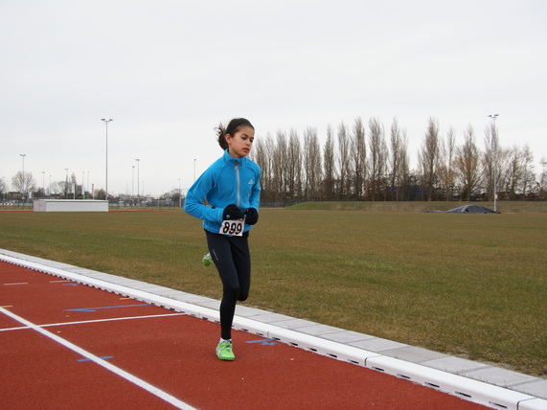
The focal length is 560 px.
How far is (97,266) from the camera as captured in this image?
483 inches

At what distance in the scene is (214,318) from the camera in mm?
6704

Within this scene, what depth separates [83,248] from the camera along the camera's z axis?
1674 cm

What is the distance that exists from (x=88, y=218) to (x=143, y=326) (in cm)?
3755

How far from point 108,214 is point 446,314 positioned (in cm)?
5300

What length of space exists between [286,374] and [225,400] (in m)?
0.79

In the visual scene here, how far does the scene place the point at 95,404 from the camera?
3912 mm

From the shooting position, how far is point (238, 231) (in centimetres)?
500

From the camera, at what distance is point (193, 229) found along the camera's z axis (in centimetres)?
2785

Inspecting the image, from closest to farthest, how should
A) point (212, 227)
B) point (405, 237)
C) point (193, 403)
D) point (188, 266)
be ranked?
point (193, 403) → point (212, 227) → point (188, 266) → point (405, 237)

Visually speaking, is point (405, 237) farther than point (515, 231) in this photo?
No

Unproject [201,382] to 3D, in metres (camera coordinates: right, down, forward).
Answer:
(-0.57, 1.40, 4.41)

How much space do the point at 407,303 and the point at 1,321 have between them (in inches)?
210

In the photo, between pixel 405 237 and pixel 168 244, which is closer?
pixel 168 244

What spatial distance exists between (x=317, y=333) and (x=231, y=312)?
1159 millimetres

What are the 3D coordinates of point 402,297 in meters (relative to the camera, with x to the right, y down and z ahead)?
(1.97, 1.41, 8.50)

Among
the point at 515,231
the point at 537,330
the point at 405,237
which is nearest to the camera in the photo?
the point at 537,330

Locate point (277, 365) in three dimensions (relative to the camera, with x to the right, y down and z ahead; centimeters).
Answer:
(3, 141, 489)

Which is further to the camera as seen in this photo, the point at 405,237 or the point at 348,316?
the point at 405,237

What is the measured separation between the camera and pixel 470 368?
15.2 feet

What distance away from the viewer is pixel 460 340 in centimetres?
580

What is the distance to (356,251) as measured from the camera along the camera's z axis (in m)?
16.2

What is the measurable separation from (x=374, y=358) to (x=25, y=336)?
3.63 m
